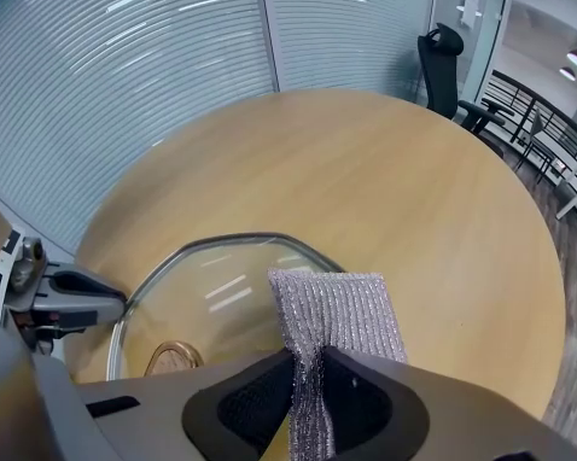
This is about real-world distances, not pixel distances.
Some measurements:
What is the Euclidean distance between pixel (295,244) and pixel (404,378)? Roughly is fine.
approx 148 mm

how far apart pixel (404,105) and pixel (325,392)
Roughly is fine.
~648 mm

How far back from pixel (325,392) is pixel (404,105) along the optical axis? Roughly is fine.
Estimated 341 mm.

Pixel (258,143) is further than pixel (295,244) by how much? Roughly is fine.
Around 163 mm deeper.

